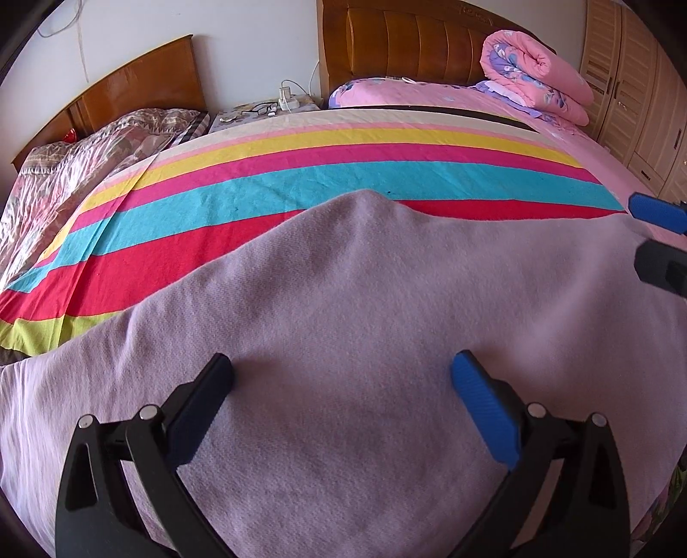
**Question:** So how far away from us is the striped blanket at (301, 189) in this picture (centimeters)?
**Answer:** 14.8

